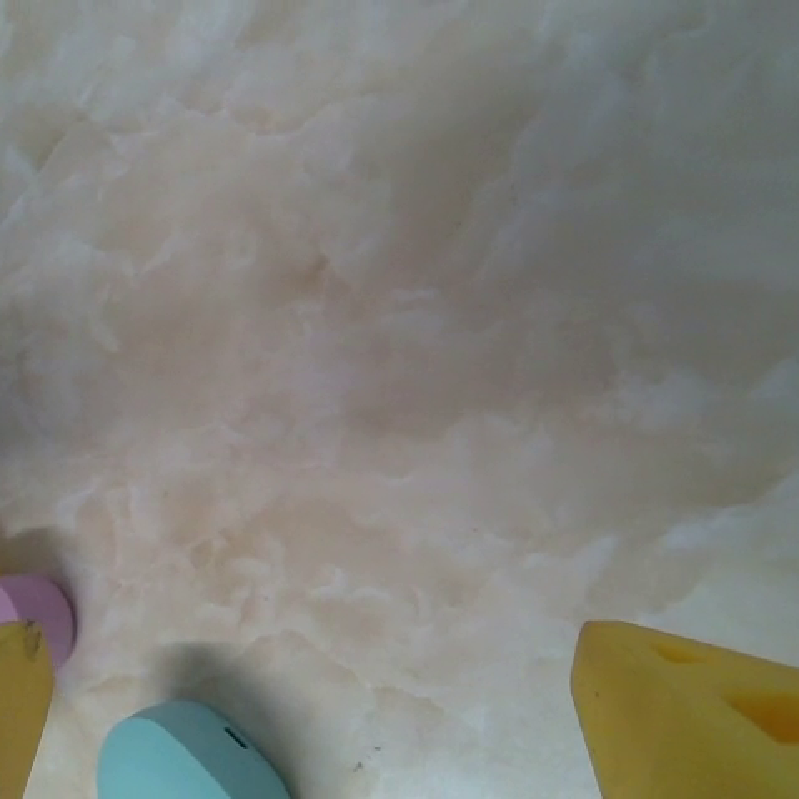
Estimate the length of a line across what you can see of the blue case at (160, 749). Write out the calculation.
True size ≈ 4.6 cm
Opposite edges: (100, 749), (258, 749)
Size in pixels = 258 - 100 = 158 px
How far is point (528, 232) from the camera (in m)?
0.16
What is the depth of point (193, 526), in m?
0.21
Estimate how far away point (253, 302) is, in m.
0.20
